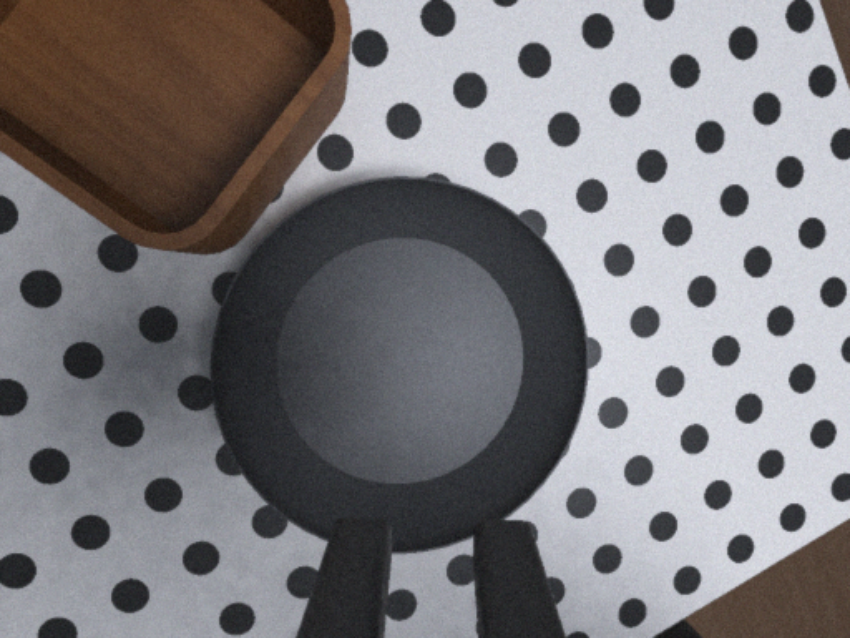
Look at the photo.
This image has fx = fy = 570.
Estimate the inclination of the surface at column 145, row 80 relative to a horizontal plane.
About 0°.
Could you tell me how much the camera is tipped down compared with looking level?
About 79°.
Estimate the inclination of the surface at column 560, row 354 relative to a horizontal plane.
About 38°.
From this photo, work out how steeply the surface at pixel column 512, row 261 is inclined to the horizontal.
About 34°.
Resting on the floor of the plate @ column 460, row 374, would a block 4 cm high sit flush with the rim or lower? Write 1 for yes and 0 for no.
0
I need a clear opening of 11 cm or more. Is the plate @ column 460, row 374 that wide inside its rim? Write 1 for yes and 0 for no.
1
